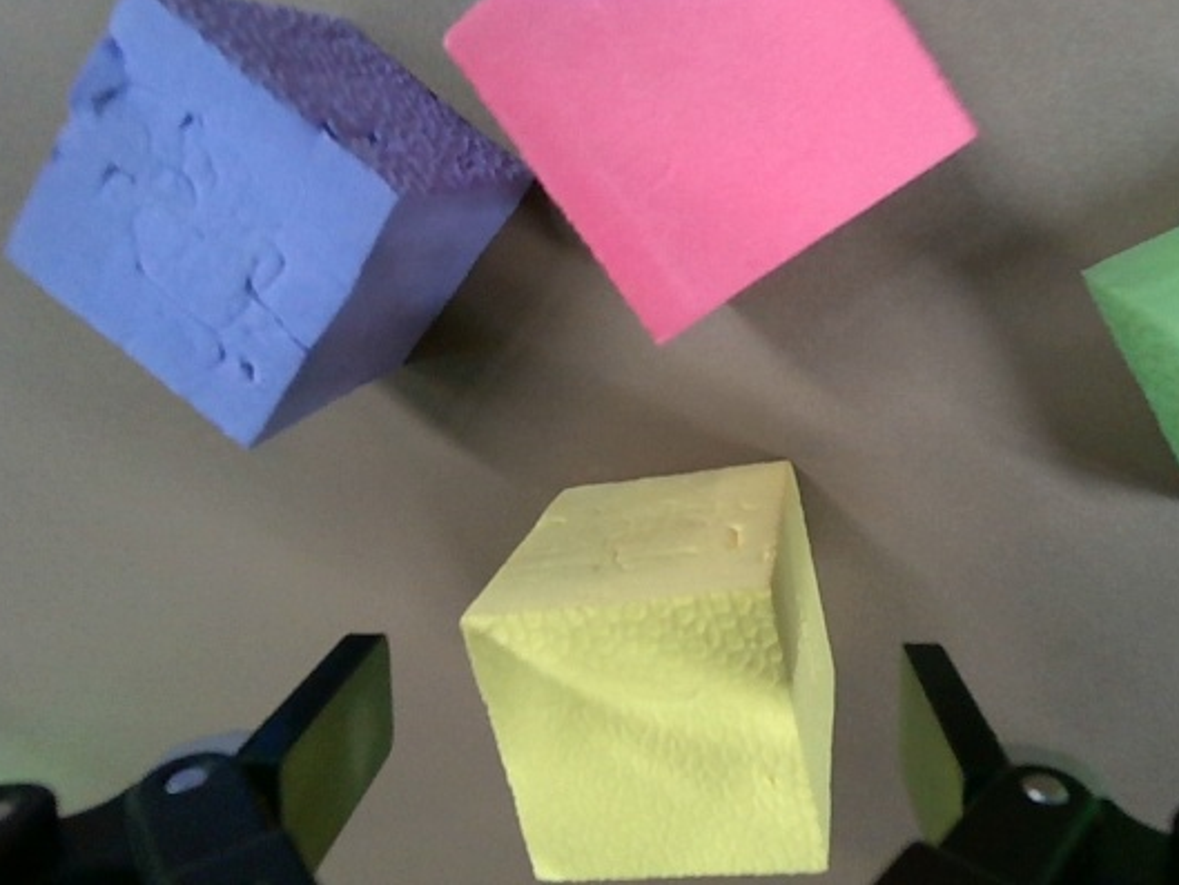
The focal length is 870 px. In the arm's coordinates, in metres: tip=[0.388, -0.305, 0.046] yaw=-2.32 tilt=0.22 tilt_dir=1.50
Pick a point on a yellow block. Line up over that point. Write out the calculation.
Yellow block: pixel (651, 656)
Spot straight below the gripper: (645, 686)
Offset right in the image ≈ 0.005 m
Offset up in the image ≈ 0.014 m
Image right, in the arm's axes = (cos(yaw), sin(yaw)) = (cos(-2.32), sin(-2.32)) = (-0.681, -0.732)
Image up, in the arm's axes = (-sin(yaw), cos(yaw)) = (0.732, -0.681)
Move = offset right × image right + offset up × image up = 0.005 × (-0.681, -0.732) + 0.014 × (0.732, -0.681) = (0.007, -0.013) m
New position = tip + move = (0.388, -0.305) + (0.007, -0.013) = (0.395, -0.318) m
Distance to move = √(0.007² + (-0.013)²) = 0.015 m
Lined up already (within 0.02 m)? 0.015 < 0.02, so yes
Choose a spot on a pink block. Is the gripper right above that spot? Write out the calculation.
Pink block: pixel (700, 65)
Spot straight below the gripper: (645, 686)
Offset right in the image ≈ 0.014 m
Offset up in the image ≈ 0.111 m
Image right, in the arm's axes = (cos(yaw), sin(yaw)) = (cos(-2.32), sin(-2.32)) = (-0.681, -0.732)
Image up, in the arm's axes = (-sin(yaw), cos(yaw)) = (0.732, -0.681)
Move = offset right × image right + offset up × image up = 0.014 × (-0.681, -0.732) + 0.111 × (0.732, -0.681) = (0.072, -0.086) m
New position = tip + move = (0.388, -0.305) + (0.072, -0.086) = (0.460, -0.391) m
Distance to move = √(0.072² + (-0.086)²) = 0.112 m
Lined up (within 0.02 m)? 0.112 ≥ 0.02, so no
